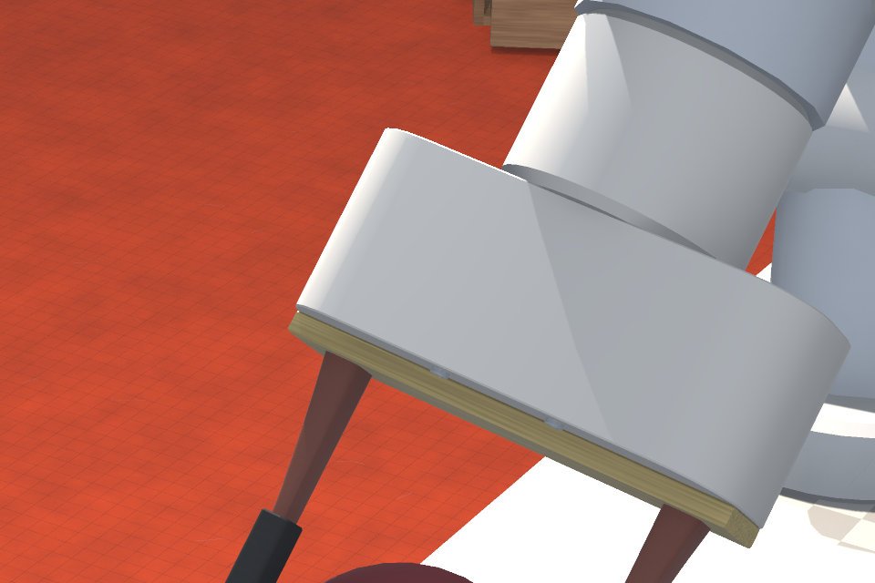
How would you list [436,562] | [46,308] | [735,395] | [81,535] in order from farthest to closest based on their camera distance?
1. [46,308]
2. [81,535]
3. [436,562]
4. [735,395]

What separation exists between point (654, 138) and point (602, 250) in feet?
0.099

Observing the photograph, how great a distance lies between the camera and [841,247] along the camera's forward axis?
135.5 cm

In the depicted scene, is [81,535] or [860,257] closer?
[860,257]

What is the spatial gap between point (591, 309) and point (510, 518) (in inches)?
19.09

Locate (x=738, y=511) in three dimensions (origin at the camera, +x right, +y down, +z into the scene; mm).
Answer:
(73, 54, 870)

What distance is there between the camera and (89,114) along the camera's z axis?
3.415 m

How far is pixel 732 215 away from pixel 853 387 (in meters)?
0.501

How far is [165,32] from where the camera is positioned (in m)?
3.613

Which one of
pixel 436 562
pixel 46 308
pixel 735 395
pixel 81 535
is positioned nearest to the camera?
pixel 735 395

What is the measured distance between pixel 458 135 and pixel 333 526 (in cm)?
76.9

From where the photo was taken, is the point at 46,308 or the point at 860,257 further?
the point at 46,308

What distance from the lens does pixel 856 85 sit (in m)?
1.318

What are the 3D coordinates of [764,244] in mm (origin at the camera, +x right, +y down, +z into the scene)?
(293, -42, 3206)

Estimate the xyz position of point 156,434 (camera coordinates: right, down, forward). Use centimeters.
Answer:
(-22.3, 11.4, 283.6)

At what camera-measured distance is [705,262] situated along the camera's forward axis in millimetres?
869

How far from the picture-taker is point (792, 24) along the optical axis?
0.886 m

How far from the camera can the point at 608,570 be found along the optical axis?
1322mm

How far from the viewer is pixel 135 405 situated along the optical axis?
2879mm

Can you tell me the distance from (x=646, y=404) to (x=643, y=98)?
77mm

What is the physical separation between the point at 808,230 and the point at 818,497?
4.08 inches

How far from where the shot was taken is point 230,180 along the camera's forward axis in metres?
3.287

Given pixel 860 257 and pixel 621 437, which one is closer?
pixel 621 437
